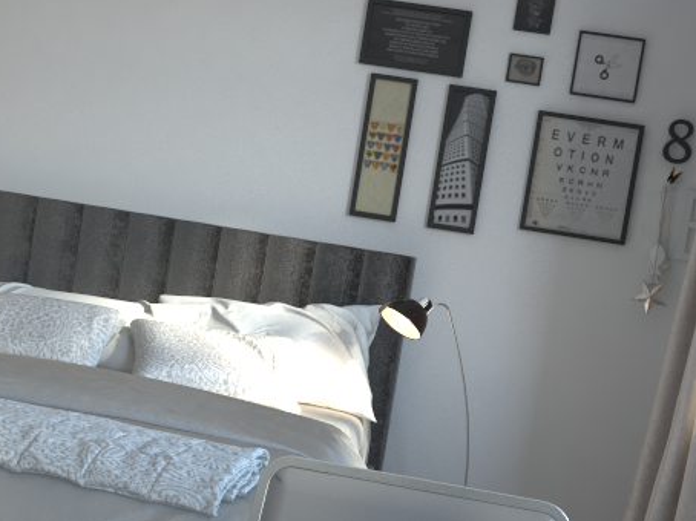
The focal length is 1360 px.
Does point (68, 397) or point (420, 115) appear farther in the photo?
point (420, 115)

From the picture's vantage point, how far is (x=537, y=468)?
4.73 metres

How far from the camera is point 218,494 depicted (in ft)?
8.74

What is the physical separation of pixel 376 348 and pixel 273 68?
42.0 inches

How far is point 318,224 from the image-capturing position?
483 cm

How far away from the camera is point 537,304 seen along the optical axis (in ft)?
15.5

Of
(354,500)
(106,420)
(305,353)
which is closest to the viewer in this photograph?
(354,500)

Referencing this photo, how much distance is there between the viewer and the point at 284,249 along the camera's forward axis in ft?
15.3

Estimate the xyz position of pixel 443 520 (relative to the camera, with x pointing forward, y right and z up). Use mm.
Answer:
(1777, 126, -342)

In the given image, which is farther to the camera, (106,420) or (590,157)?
(590,157)

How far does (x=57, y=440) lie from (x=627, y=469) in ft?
8.19

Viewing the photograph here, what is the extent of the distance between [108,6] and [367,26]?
0.94m

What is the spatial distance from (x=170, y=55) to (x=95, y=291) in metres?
0.89

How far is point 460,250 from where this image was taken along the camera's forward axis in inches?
187

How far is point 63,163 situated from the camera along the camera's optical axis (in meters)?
4.95

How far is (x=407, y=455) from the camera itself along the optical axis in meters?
4.79

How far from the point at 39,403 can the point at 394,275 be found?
1533mm

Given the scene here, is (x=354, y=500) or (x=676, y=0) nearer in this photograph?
(x=354, y=500)

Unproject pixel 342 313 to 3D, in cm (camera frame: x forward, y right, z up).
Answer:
(453, -2, -18)

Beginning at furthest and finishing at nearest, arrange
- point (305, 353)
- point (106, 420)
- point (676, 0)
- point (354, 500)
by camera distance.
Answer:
point (676, 0), point (305, 353), point (106, 420), point (354, 500)

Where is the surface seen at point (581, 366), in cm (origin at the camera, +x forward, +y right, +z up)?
(471, 81, -37)

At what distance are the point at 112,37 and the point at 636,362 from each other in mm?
2187

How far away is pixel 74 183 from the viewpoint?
494cm
